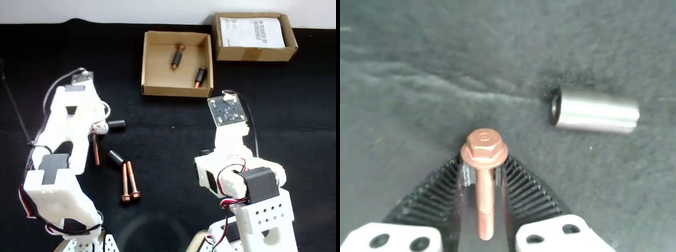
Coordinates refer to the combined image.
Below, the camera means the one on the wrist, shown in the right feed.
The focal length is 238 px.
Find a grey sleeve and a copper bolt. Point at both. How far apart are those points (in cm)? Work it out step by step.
Grey sleeve: pixel (596, 110), depth ≈ 10.6 cm
Copper bolt: pixel (482, 196), depth ≈ 12.4 cm
Difference across the image ≈ 6.7 cm
Depth difference = 12.4 - 10.6 = 1.8 cm
Distance = sqrt(difference across the image^2 + depth difference^2) = sqrt(6.7^2 + 1.8^2) = 6.9 cm
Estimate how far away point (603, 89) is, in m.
0.106
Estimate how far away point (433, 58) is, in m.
0.101
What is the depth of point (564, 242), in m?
0.071
